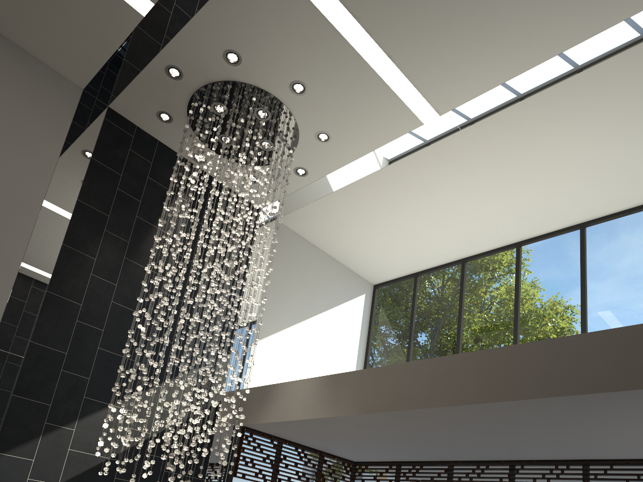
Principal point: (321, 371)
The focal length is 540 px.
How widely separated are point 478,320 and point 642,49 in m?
3.72

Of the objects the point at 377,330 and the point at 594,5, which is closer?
the point at 594,5

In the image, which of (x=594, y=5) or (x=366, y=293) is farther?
(x=366, y=293)

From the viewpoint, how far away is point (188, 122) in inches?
250

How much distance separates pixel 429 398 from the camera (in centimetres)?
503

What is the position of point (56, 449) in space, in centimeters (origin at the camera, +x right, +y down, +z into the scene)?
(-266, 79, 542)

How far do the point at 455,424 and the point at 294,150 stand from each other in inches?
149

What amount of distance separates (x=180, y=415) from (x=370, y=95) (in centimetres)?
379

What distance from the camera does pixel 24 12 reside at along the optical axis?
526 cm

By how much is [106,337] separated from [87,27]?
3077 mm

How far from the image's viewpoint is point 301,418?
619cm

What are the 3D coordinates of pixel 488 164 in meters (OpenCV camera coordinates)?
(1.95, -2.41, 6.32)

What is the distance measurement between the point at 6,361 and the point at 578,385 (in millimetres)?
5095

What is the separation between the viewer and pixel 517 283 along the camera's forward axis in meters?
7.47

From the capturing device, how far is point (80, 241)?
5.86 m

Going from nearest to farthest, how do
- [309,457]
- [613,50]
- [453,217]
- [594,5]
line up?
[594,5]
[613,50]
[453,217]
[309,457]

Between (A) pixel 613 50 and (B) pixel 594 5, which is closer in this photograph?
(B) pixel 594 5

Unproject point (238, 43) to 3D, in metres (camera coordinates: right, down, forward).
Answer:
(-0.80, -3.18, 5.25)

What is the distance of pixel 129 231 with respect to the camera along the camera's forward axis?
248 inches

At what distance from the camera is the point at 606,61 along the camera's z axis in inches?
192

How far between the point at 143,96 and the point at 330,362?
4349 millimetres

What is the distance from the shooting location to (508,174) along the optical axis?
6.42 m

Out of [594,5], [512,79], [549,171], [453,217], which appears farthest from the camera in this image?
[453,217]
